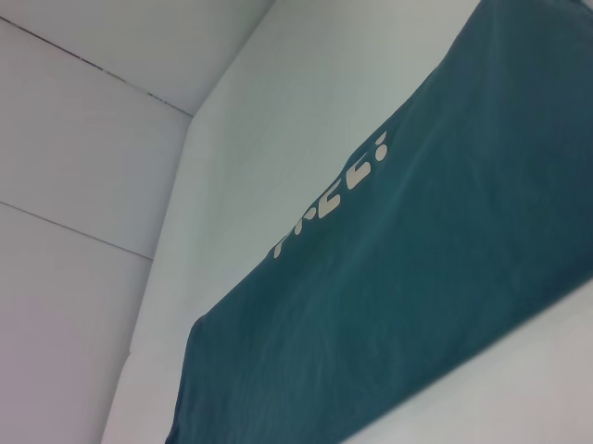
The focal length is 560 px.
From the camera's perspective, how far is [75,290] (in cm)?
101.4

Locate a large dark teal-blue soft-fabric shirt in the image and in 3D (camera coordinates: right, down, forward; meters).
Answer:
(408, 268), at (0.074, 0.031, 0.393)

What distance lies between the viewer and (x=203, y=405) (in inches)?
23.56

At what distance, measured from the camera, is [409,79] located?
1.639ft

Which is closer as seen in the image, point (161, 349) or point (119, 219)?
point (161, 349)

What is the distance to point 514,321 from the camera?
294 mm

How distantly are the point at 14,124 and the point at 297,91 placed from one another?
633mm

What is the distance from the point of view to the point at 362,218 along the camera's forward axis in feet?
1.544

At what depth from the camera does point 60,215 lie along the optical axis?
105.8 centimetres

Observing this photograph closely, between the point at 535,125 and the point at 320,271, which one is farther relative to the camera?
the point at 320,271

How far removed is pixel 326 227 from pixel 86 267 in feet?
2.209

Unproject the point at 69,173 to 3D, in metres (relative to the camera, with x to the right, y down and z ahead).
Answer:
(-0.455, -0.099, 1.103)

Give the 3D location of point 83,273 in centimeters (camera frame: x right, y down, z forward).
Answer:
(-40.1, 9.1, 103.7)

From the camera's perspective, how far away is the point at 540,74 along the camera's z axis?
1.134ft

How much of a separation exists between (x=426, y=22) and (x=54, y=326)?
0.791m

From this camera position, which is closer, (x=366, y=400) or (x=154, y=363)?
(x=366, y=400)

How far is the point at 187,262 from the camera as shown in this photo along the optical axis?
897mm

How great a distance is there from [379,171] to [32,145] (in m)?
0.849
